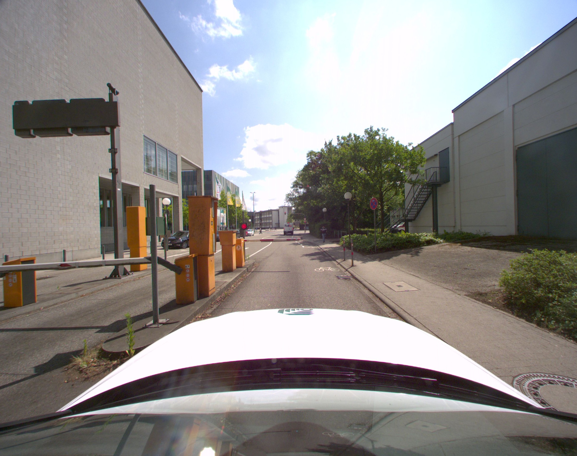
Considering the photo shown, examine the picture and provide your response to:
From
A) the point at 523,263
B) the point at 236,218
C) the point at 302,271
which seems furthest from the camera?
the point at 236,218

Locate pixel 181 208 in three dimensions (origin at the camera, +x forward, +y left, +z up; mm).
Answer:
(21997, 11361, 1864)

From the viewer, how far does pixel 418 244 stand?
10.8 meters

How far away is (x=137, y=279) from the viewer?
6693 millimetres

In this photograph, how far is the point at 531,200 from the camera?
9.68 metres

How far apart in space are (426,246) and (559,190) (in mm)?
5176

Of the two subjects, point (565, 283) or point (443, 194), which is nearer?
point (565, 283)

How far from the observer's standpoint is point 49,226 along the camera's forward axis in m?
10.3

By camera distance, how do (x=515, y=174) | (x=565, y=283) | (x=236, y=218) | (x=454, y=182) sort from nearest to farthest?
(x=565, y=283), (x=515, y=174), (x=454, y=182), (x=236, y=218)

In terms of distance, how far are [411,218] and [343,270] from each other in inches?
593

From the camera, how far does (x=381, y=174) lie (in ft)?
41.7

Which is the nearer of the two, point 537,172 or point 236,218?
point 537,172

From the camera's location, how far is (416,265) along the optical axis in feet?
23.6

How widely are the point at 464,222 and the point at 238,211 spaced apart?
55.1m

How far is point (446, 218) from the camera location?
14953 mm

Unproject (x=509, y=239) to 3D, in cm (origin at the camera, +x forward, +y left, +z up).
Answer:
(914, -920, -53)

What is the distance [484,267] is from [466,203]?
31.5 ft

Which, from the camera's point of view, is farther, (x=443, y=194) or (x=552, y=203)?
(x=443, y=194)

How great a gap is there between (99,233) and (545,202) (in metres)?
22.5

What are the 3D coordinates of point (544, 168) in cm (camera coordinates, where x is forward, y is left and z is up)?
(913, -1064, 244)

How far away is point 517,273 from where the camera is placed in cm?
361

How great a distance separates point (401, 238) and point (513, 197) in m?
5.51

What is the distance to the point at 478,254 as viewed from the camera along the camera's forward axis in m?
7.42
